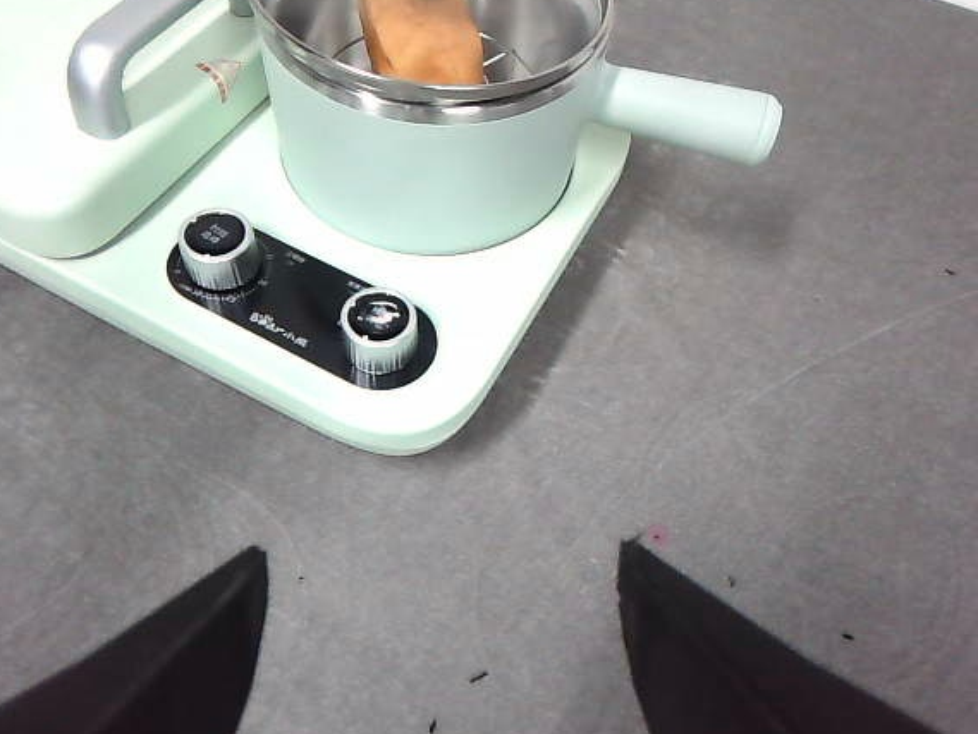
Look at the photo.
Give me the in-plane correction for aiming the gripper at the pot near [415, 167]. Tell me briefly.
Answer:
0.012 metres left and 0.039 metres up.
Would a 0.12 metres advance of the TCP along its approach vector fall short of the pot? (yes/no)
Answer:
Yes.
